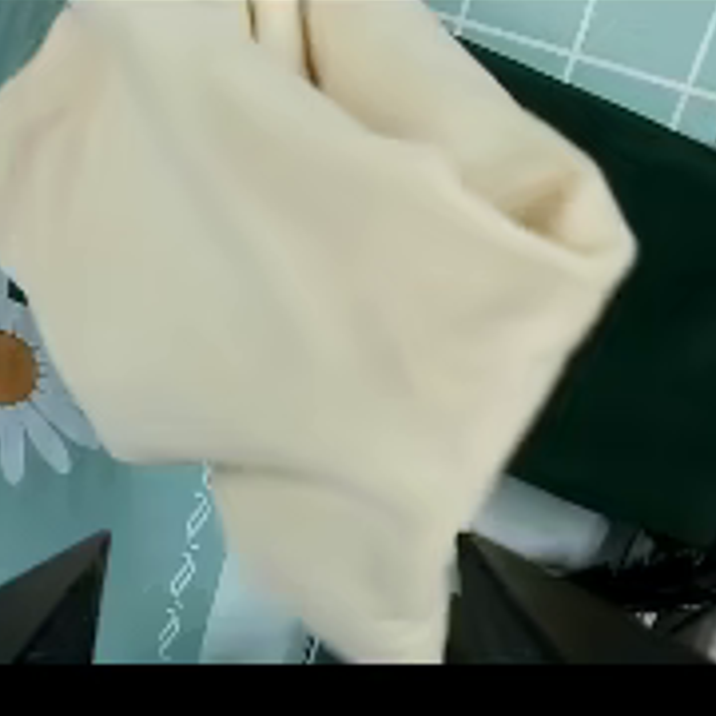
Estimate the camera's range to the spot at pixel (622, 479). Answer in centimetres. 44 centimetres
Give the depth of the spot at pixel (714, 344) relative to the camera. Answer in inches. 17 inches
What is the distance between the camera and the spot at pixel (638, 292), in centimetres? 42 centimetres
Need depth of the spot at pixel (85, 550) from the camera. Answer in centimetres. 18 centimetres
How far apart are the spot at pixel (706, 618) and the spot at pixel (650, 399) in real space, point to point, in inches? 5 inches
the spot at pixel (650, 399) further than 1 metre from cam No
